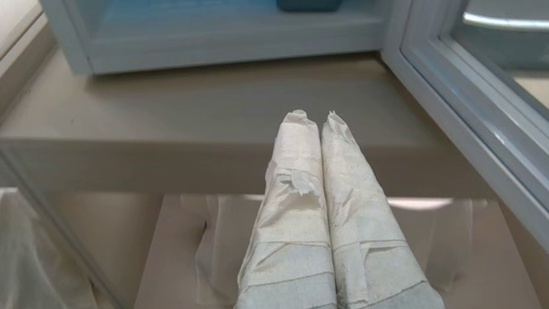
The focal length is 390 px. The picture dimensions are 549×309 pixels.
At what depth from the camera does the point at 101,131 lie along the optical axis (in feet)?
1.286

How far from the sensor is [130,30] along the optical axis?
414mm

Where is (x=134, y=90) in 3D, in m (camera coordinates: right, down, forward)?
(-0.152, -0.069, 0.431)

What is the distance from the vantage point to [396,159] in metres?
0.388

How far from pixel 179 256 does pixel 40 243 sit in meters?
0.256

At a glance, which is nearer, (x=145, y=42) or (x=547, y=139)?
(x=547, y=139)

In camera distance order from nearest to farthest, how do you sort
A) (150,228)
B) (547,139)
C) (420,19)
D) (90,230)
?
(547,139), (420,19), (90,230), (150,228)

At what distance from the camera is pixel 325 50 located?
44.8cm

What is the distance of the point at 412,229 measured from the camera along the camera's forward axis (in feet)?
2.100

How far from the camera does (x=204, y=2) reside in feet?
1.486

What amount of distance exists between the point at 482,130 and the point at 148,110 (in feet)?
1.031

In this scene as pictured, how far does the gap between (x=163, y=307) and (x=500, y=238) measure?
0.725m

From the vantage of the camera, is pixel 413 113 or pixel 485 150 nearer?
pixel 485 150

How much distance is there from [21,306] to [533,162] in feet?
2.868

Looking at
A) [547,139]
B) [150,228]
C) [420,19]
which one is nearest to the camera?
[547,139]

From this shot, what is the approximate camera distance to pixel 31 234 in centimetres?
70.3

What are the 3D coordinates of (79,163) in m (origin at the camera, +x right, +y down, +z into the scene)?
(-0.203, 0.009, 0.413)

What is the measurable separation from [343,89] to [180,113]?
0.176 meters

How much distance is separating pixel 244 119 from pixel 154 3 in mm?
180

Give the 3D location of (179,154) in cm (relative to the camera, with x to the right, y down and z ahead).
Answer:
(-9.5, 0.0, 39.4)

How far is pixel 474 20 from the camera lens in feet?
1.398

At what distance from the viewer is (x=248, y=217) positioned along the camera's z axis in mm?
666

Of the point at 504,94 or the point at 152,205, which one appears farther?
the point at 152,205
